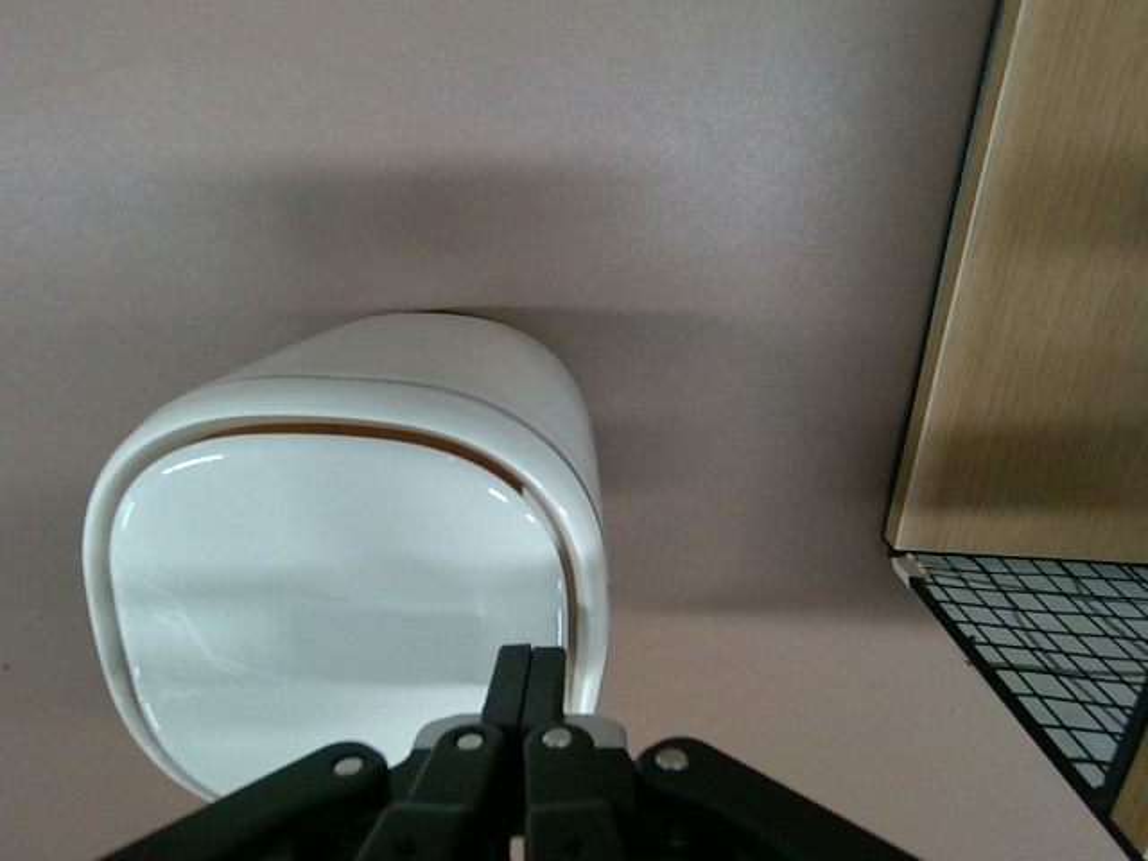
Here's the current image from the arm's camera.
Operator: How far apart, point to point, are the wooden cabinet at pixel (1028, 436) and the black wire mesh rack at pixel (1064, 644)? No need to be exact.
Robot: 81 millimeters
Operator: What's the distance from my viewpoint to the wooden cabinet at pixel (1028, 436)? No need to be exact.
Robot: 278 millimeters
